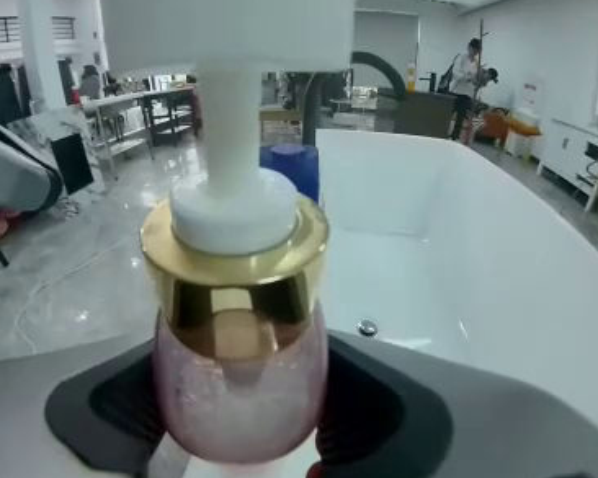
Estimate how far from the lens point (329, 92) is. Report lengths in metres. 3.88 m
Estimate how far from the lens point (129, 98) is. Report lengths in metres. 1.85 m
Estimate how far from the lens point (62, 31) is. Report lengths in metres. 3.27 m
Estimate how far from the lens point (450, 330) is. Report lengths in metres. 0.80 m
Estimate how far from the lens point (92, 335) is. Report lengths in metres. 0.77 m
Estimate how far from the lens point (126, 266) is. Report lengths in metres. 1.10 m
